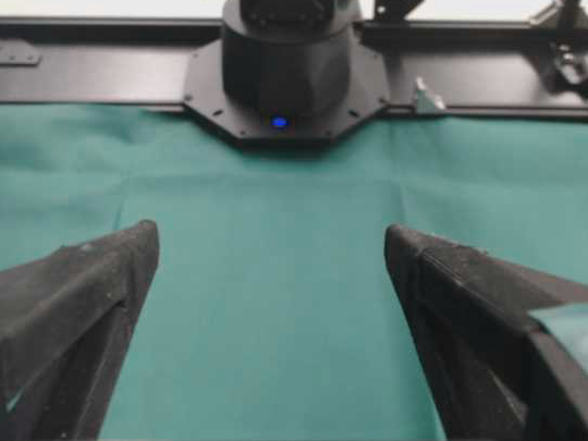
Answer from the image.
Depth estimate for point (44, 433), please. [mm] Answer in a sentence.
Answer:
From the lens, point (44, 433) is about 122 millimeters away.
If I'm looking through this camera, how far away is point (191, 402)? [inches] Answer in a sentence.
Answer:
The camera sees point (191, 402) at a depth of 17.4 inches.
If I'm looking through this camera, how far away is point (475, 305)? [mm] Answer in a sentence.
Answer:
Point (475, 305) appears at a camera distance of 116 millimeters.
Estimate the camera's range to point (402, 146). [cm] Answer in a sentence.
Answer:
Along the camera's viewing axis, point (402, 146) is 63.2 centimeters out.
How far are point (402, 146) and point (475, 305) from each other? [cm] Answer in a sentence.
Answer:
A straight line from point (402, 146) to point (475, 305) would be 52.7 centimeters long.
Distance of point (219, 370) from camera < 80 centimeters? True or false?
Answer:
True
